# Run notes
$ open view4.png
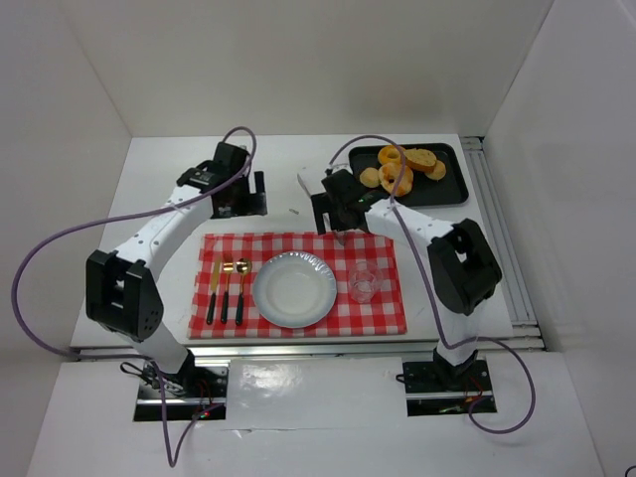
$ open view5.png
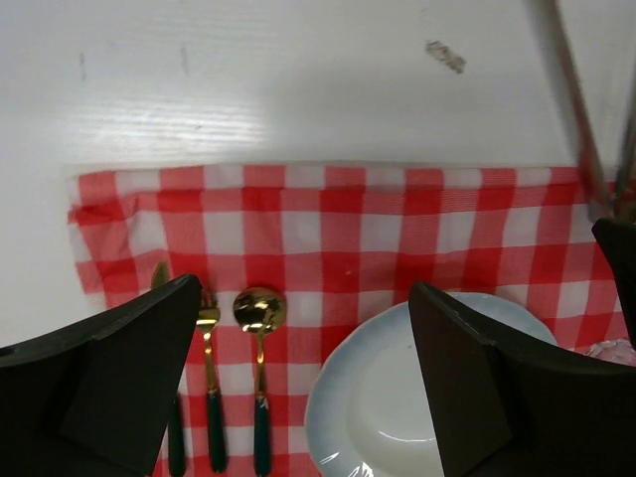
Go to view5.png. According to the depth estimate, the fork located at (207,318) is 295 millimetres from the camera.
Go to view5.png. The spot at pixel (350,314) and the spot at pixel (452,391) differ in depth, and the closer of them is the spot at pixel (452,391).
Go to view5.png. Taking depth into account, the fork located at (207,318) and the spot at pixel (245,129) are 142 millimetres apart.
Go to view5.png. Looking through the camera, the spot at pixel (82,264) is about 259 millimetres away.
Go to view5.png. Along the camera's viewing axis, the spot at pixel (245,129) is 266 millimetres out.
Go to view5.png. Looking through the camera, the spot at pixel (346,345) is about 275 millimetres away.
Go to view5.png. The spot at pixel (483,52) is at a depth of 266 millimetres.
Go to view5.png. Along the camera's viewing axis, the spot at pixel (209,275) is 283 millimetres out.
